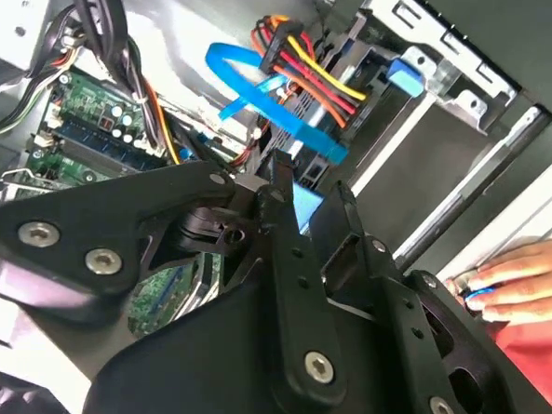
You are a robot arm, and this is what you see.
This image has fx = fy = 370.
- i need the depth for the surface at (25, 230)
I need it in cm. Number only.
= 7
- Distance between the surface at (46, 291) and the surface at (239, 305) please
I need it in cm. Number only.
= 4
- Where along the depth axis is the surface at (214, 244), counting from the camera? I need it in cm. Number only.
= 11
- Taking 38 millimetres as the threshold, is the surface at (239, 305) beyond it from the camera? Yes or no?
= yes
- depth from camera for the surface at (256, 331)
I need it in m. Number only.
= 0.08
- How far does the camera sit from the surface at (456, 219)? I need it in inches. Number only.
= 7
